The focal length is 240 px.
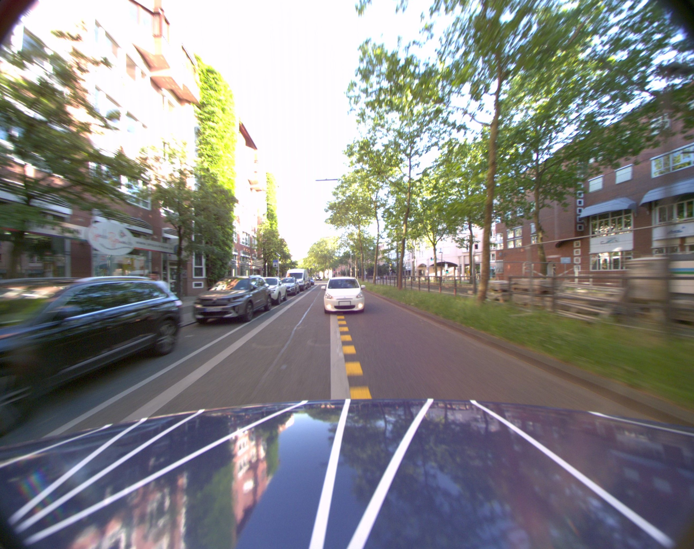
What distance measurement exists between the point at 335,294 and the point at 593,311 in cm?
745

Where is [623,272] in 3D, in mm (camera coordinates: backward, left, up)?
(-4906, -5550, 90)

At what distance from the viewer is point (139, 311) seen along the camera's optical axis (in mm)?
4467

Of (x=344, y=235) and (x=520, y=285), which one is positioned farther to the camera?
(x=344, y=235)

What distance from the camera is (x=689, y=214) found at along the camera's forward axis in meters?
21.0

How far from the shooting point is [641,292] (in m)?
4.60

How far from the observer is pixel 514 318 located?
6260 mm

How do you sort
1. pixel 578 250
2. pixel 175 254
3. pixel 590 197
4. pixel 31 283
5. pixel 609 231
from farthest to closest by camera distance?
1. pixel 578 250
2. pixel 590 197
3. pixel 609 231
4. pixel 175 254
5. pixel 31 283

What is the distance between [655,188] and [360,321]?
31826 mm

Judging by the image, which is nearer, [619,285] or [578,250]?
[619,285]

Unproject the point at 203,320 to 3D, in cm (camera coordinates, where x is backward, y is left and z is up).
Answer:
(-765, 455, -135)

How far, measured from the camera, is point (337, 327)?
778 cm

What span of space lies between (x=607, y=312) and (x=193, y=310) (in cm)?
1119

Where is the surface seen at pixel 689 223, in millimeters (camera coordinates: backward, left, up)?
(-20289, -28374, 4447)

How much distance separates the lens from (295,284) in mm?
20526

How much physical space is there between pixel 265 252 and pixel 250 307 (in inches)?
995

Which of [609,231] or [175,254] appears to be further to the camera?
[609,231]

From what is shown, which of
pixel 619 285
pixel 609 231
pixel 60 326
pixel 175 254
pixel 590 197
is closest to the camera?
pixel 60 326

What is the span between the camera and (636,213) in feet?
79.8

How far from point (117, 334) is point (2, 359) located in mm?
1316

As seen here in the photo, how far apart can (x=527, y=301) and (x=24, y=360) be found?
10.5 meters

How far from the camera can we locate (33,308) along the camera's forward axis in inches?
148

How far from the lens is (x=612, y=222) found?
2919cm
